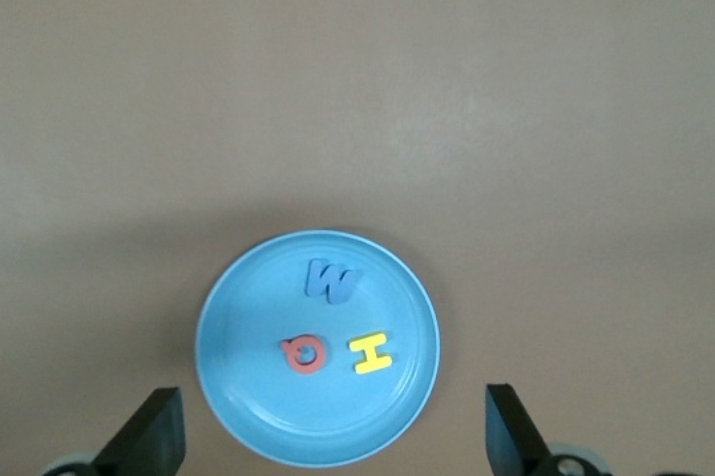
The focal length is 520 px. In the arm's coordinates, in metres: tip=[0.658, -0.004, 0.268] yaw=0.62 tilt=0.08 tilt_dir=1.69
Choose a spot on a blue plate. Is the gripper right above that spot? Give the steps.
Blue plate: at (255, 404)
Going straight down, the gripper lands at: (342, 261)
Gap right in the picture ≈ -0.074 m
Gap up in the picture ≈ -0.119 m
Picture right, in the arm's axes = (cos(yaw), sin(yaw)) = (cos(0.62), sin(0.62)) = (0.814, 0.581)
Picture up, in the arm's axes = (-sin(yaw), cos(yaw)) = (-0.581, 0.814)
Move = gap right × picture right + gap up × picture up = -0.074 × (0.814, 0.581) + (-0.119) × (-0.581, 0.814) = (0.009, -0.140) m
Target = tip + move = (0.658, -0.004) + (0.009, -0.140) = (0.667, -0.144) m
Distance to move = √(0.009² + (-0.140)²) = 0.140 m
Lined up (within 0.02 m)? 0.140 ≥ 0.02, so no
